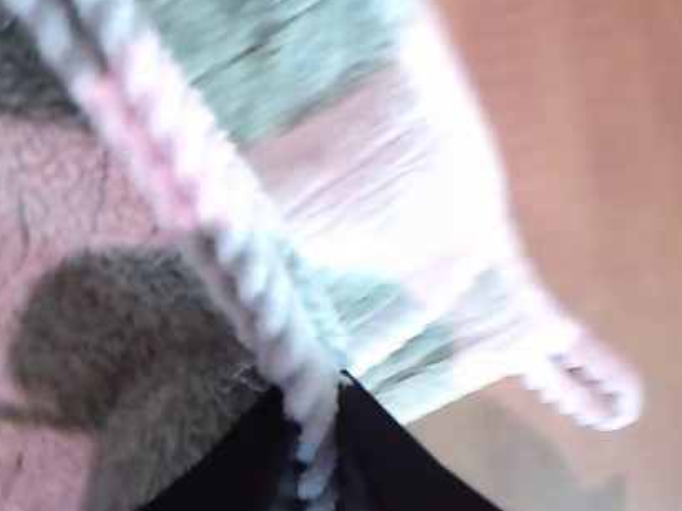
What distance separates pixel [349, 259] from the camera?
~19.3 cm
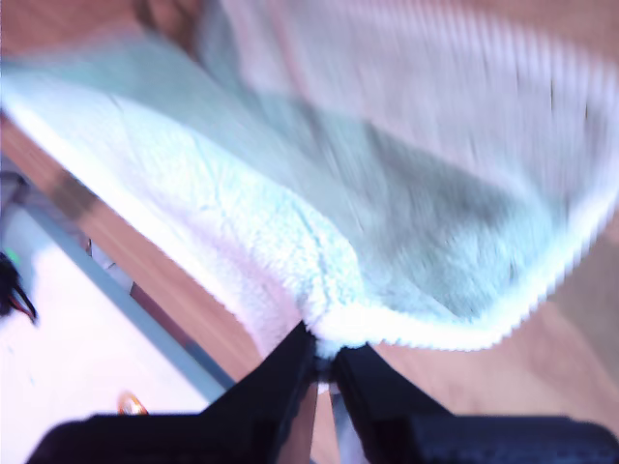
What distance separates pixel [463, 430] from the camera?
~5.5 cm
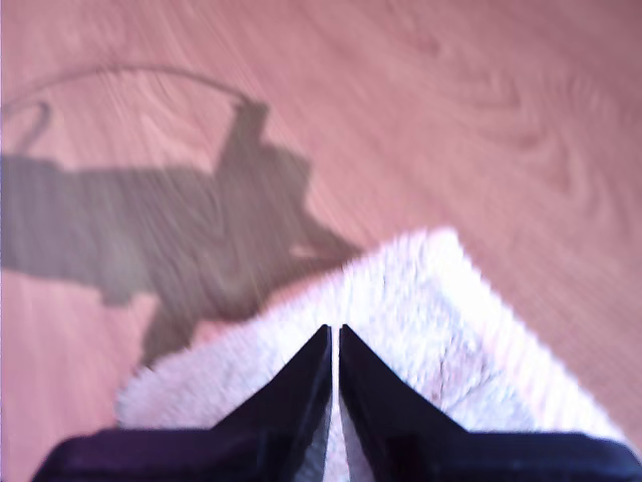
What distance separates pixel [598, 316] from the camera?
~18.2 cm
